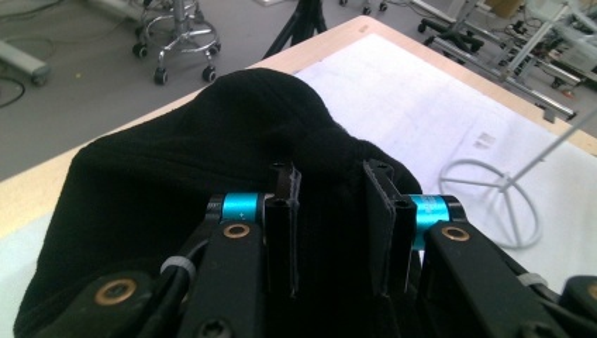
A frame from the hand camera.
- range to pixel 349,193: 0.10 m
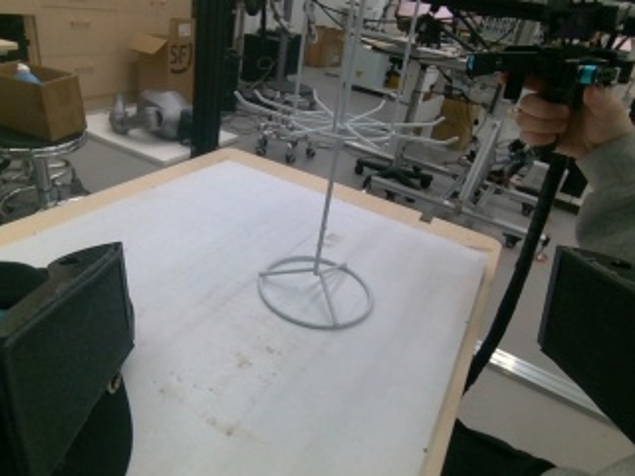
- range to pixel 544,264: 2.14 m
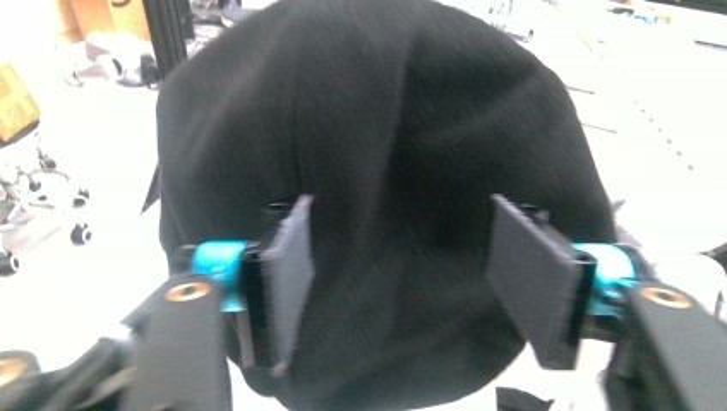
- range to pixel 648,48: 2.77 m
